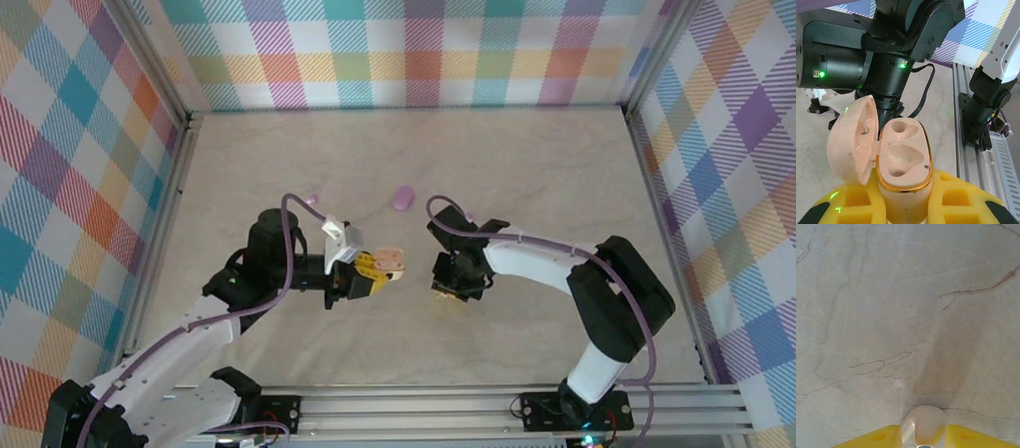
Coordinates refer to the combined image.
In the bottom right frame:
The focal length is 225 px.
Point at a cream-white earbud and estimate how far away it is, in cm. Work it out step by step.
Position in the image: (924, 420)
Edges: (916, 446), (931, 406)
Size in the image = √((931 − 916)² + (446 − 406)²) = 43 px
True size ≈ 1.8 cm
Distance = focal length × true size ÷ size in the image = 225 × 1.8 ÷ 43 = 9.4 cm
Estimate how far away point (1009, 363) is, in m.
0.084
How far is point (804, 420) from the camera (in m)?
0.129
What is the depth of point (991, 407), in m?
0.094
